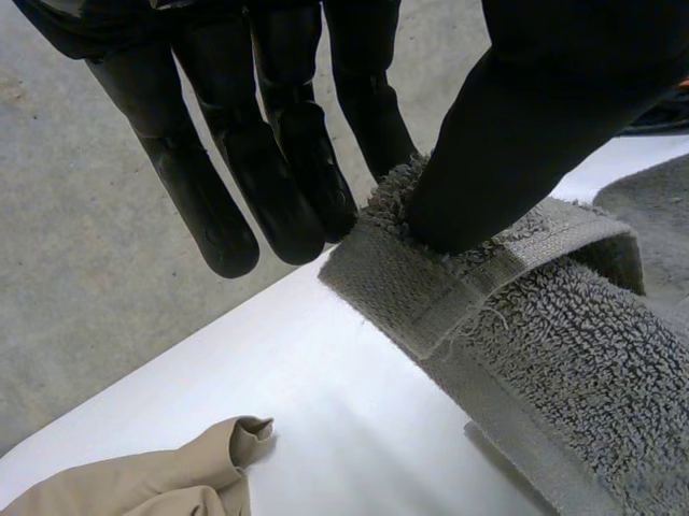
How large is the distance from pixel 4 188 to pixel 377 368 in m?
0.54

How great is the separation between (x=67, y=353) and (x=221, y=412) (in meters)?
0.33

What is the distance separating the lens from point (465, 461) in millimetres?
271

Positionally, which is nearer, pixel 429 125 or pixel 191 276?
pixel 191 276

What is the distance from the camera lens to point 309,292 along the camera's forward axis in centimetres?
62.0

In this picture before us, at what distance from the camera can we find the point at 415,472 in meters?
0.28

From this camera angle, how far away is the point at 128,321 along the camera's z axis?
0.65 meters

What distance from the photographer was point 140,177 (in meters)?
0.62

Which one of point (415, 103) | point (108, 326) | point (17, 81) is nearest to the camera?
point (17, 81)

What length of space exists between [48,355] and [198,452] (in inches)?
17.22

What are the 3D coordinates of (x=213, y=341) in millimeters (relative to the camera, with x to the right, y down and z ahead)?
(-194, 118, 622)

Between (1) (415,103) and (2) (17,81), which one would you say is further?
(1) (415,103)

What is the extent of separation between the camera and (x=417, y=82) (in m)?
0.79

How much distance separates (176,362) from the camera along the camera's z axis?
2.017 ft

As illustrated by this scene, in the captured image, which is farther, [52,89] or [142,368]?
[142,368]

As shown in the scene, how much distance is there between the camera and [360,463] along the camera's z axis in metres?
0.30

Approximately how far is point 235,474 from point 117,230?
0.45m

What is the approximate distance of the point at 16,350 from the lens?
59.0 cm

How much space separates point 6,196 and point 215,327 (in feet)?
1.08

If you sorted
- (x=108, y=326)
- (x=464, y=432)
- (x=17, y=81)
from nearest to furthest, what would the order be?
(x=464, y=432)
(x=17, y=81)
(x=108, y=326)

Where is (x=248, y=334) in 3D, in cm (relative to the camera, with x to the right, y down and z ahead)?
(-13.5, 10.2, 58.5)

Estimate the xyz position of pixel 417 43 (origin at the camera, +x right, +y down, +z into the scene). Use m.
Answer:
(0.132, -0.403, 0.775)

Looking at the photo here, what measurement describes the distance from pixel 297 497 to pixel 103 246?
48.6 centimetres
